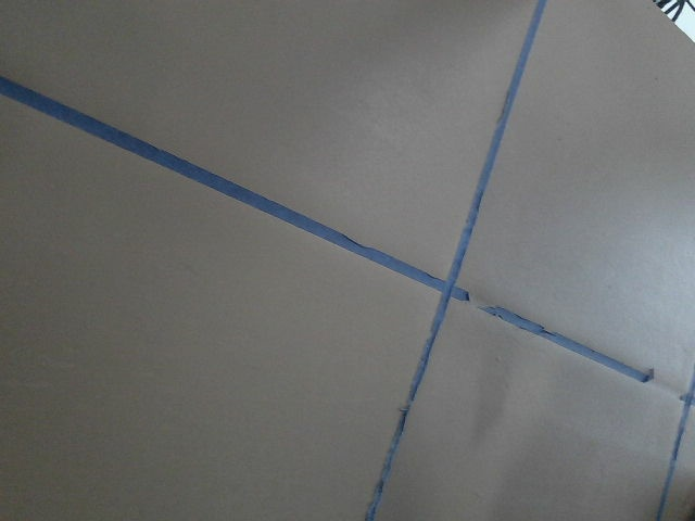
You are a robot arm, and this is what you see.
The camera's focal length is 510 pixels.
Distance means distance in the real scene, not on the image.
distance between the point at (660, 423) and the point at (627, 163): 32.9 centimeters.
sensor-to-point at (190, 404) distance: 35.5 centimeters.
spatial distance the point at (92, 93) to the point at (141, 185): 6.3 centimeters.
